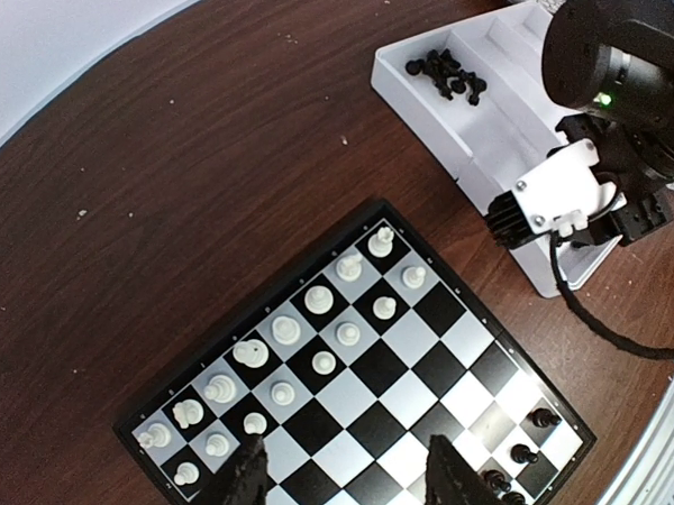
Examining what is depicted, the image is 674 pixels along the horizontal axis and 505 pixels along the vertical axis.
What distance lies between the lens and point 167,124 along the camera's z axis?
1.065 feet

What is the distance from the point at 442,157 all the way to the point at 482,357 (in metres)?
0.172

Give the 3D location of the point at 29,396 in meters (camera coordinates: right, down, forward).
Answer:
(-0.274, 0.127, 0.244)

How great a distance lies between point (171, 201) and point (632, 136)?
0.347 meters

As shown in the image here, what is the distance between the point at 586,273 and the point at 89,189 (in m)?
0.447

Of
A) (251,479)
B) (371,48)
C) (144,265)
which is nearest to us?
(251,479)

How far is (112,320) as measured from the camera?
270 mm

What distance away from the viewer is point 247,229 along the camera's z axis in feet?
0.979

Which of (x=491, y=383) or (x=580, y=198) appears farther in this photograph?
(x=491, y=383)

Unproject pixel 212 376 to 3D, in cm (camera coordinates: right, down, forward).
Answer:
(-8.8, 8.7, 24.8)

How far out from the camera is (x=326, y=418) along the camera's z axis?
245 mm

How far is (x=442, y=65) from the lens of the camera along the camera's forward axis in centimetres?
33.8

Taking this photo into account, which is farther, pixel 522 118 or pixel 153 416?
pixel 522 118

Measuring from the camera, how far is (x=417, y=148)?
32.9 centimetres

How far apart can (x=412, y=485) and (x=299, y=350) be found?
0.130 metres

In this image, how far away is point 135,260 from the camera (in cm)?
28.6

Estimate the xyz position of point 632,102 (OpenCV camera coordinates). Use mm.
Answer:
(137, -71, 130)

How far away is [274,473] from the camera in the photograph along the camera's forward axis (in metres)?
0.231

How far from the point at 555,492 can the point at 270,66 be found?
472 mm

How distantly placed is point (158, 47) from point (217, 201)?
222 millimetres

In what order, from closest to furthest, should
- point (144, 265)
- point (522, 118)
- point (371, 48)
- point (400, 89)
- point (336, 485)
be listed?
point (336, 485)
point (144, 265)
point (400, 89)
point (522, 118)
point (371, 48)

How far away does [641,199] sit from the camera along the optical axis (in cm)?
20.1

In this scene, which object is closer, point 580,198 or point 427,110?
point 580,198
